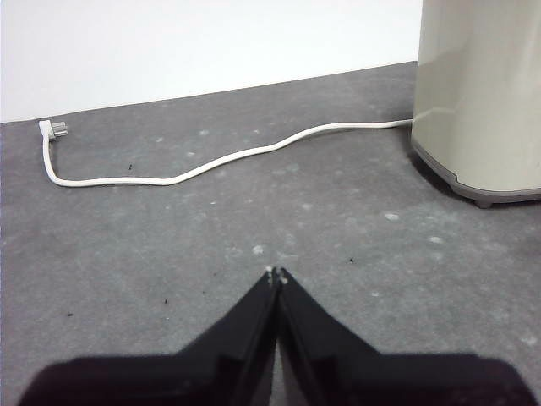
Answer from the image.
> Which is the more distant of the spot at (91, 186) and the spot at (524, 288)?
My answer is the spot at (91, 186).
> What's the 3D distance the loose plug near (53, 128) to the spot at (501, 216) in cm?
I get 60.7cm.
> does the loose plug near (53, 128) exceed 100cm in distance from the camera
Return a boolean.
false
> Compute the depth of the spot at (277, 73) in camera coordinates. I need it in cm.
Maybe 72.3cm.
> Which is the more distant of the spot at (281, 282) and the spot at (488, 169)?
The spot at (488, 169), it's more distant.
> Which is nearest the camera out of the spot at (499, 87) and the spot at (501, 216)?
Going with the spot at (499, 87).
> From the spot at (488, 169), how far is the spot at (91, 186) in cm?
Estimated: 41.4cm.
